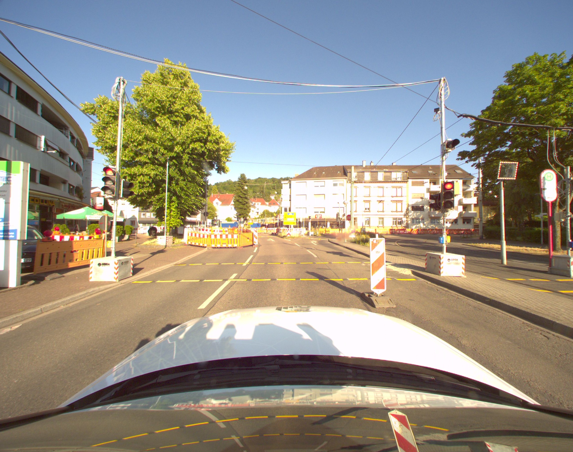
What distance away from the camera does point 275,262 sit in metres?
9.30

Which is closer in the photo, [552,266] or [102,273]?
[102,273]

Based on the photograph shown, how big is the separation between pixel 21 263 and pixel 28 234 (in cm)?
74

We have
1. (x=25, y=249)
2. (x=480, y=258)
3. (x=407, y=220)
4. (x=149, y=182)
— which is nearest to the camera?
(x=25, y=249)

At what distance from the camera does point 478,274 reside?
682 centimetres

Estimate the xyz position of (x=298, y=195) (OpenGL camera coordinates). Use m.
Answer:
(1.76, 6.75, -49.94)

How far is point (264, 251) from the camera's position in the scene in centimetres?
1320

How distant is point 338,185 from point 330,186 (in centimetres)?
178

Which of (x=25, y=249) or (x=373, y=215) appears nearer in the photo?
(x=25, y=249)

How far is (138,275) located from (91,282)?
1243 millimetres

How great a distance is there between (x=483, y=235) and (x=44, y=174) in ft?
149

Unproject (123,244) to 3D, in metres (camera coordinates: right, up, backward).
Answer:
(-12.70, -1.51, -16.28)

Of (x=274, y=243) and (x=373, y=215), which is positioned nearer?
(x=274, y=243)

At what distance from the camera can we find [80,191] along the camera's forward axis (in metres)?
25.8

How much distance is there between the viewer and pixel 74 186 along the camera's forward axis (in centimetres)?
2315

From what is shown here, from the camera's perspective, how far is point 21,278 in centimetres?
529

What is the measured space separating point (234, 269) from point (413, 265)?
6.52 meters

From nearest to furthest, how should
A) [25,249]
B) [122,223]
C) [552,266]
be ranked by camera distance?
[25,249] < [552,266] < [122,223]

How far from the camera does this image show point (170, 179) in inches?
650

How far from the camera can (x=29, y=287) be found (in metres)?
5.21

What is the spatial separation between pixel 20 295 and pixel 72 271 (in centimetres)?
314

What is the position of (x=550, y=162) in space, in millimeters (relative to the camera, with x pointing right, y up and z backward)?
(14594, 3471, -12024)

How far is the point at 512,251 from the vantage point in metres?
13.5
